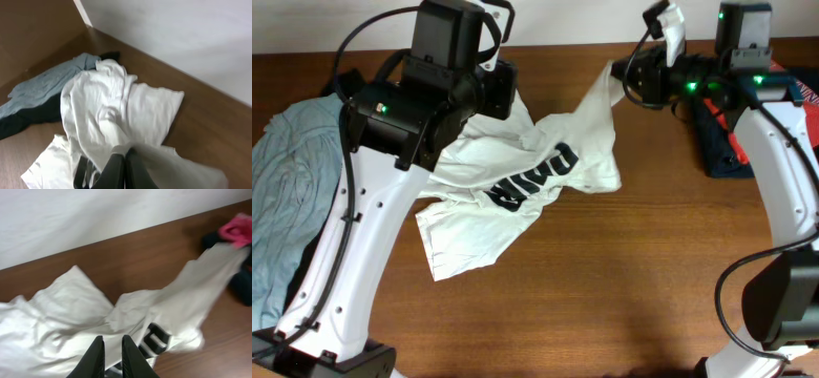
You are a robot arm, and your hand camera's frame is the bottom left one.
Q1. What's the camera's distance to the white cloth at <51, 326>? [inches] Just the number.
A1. 16.8

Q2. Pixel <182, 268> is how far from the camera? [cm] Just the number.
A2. 54.3

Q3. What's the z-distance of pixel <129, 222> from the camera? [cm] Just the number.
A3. 53.8

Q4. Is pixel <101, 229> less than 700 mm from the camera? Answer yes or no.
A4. Yes

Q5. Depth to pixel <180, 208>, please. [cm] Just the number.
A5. 58.2

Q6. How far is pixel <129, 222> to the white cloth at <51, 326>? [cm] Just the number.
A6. 38.1

